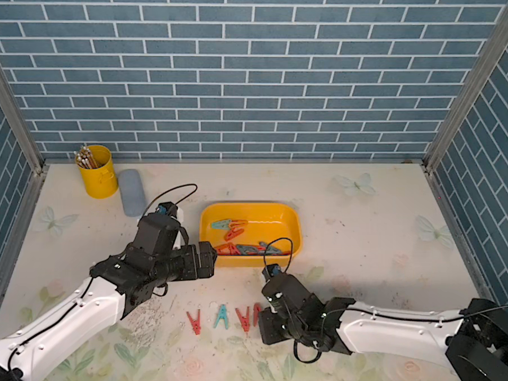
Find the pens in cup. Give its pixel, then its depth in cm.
(84, 158), 100.0 cm
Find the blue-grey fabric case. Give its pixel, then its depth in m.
(133, 194), 1.125 m
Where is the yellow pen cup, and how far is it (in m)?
(100, 181), 1.077 m
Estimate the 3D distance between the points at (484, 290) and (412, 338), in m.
0.658
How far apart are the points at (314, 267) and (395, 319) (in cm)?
44.7
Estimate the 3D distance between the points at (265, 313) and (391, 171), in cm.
67.2
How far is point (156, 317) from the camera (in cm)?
92.5
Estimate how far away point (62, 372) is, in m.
0.853
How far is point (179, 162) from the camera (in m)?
1.274
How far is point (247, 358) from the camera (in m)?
0.873
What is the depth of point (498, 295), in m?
0.990
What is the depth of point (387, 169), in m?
1.230
